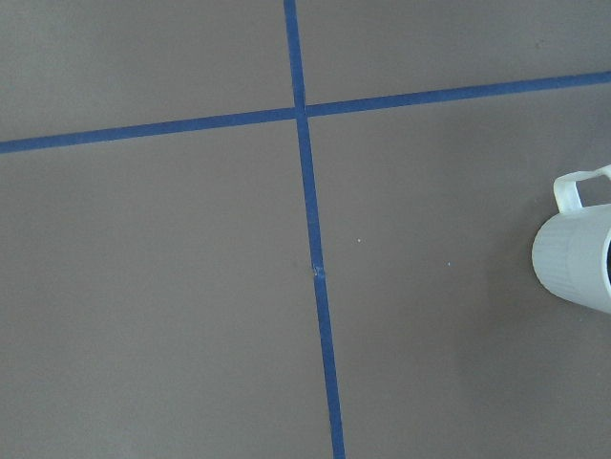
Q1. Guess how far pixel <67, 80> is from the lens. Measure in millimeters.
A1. 376

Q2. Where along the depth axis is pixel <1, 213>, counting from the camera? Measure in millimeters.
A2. 375

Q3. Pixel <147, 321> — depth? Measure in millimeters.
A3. 374

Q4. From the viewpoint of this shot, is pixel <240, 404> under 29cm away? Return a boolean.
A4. false

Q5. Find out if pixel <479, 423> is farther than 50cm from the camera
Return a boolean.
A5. false

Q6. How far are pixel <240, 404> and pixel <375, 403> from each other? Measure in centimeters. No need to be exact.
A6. 11

